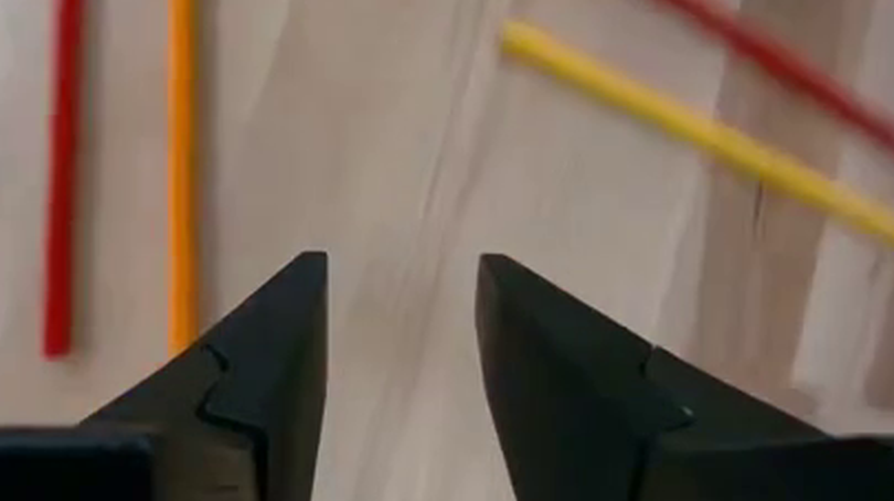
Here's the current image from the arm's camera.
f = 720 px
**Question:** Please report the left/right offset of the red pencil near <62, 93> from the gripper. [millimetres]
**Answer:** It's 93 mm left.

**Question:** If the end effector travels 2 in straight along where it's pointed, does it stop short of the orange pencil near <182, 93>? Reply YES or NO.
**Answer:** YES

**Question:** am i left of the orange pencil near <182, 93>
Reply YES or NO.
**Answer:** NO

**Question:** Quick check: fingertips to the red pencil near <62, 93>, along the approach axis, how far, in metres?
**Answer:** Around 0.102 m to go.

